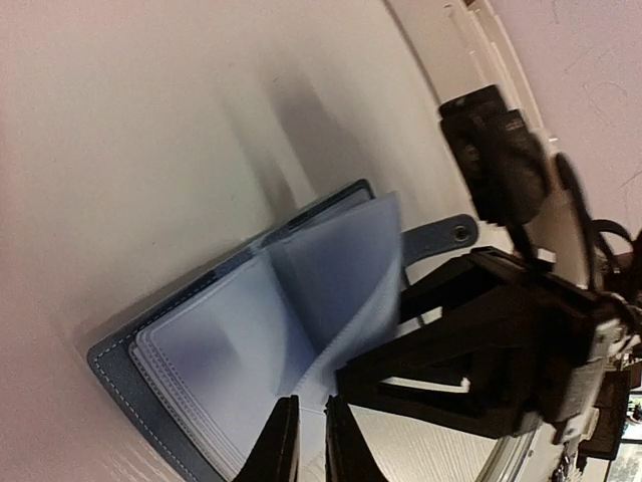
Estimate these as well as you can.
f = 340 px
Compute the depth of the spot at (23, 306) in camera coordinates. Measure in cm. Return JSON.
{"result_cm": 8.7}
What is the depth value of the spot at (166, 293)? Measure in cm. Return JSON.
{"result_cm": 12.0}
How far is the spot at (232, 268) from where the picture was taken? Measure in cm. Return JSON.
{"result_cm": 13.9}
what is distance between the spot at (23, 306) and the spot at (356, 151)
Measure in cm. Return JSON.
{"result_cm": 17.9}
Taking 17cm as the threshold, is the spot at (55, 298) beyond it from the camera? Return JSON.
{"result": false}
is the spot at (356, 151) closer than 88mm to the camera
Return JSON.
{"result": false}
